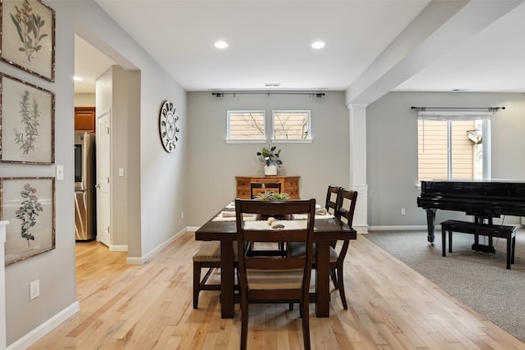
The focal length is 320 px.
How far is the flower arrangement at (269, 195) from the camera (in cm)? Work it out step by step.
Opposite edges: (253, 197), (289, 197)
Physical size: about 32.8 cm
Size in pixels = 289 - 253 = 36 px
Depth = focal length * physical size / size in pixels = 320 * 32.8 / 36 = 291.6 cm
